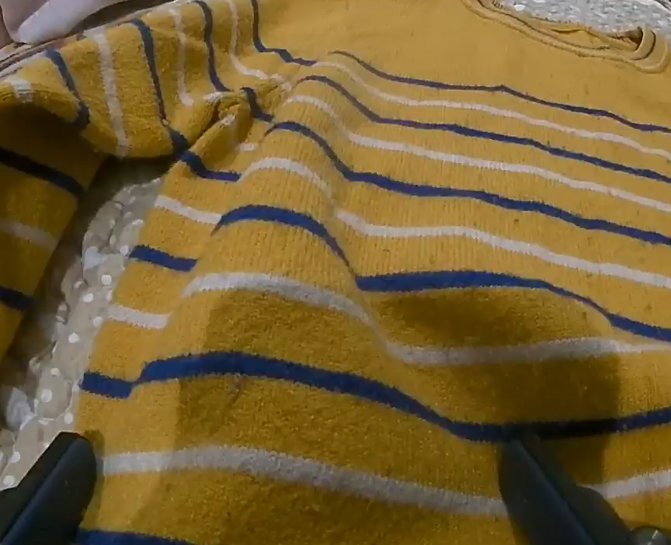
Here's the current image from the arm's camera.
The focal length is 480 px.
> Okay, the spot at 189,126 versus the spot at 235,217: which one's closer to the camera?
spot at 235,217
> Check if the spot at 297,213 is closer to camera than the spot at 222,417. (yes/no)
No.
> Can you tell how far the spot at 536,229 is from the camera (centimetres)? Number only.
14.5
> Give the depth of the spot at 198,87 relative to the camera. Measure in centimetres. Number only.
17.4
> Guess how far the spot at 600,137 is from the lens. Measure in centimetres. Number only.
18.5
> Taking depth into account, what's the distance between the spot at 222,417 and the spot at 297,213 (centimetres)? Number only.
5.2
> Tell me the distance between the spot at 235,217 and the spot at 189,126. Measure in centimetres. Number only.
7.4
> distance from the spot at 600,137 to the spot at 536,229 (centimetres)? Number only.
8.2
